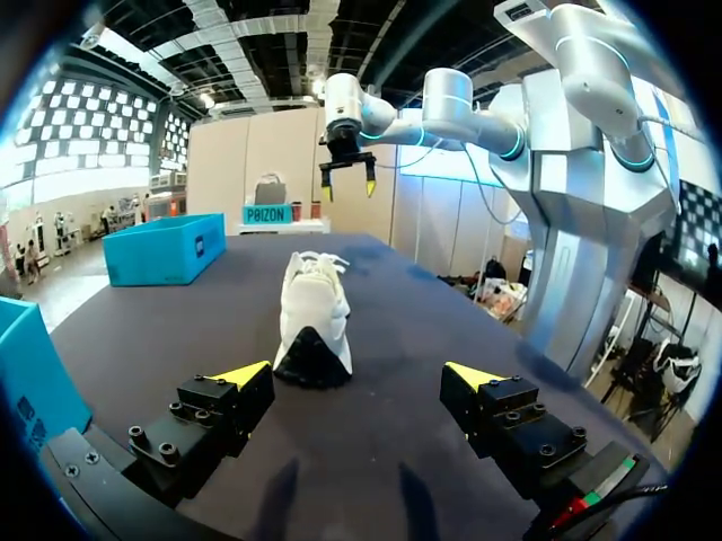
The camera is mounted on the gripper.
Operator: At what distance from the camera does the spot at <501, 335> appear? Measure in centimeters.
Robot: 35.8 centimeters.
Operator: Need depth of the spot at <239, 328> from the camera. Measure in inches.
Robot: 13.2 inches.
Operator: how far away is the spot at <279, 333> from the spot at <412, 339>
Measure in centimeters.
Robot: 20.2 centimeters.
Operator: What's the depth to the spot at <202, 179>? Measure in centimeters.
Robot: 215.3 centimeters.
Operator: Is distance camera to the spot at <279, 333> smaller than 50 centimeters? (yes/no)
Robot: Yes.
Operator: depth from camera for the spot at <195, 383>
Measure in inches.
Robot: 2.5 inches.
